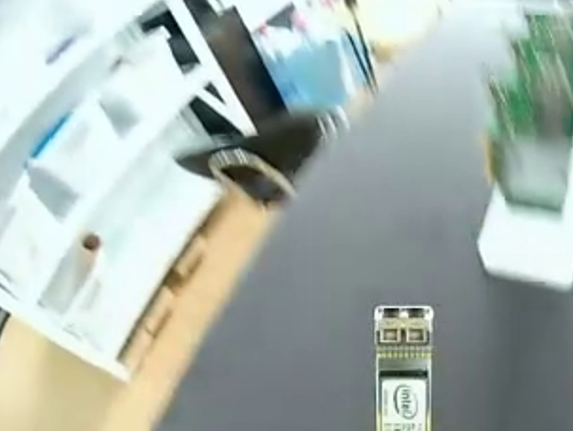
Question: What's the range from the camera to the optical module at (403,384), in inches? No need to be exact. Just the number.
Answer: 3

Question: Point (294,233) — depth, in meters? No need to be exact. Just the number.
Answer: 0.42

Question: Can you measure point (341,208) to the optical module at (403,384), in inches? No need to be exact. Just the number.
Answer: 13

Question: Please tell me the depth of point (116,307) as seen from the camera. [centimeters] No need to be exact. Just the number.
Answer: 143

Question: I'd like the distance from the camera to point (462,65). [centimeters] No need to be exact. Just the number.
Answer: 52

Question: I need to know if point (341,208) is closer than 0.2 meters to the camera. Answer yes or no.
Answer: No

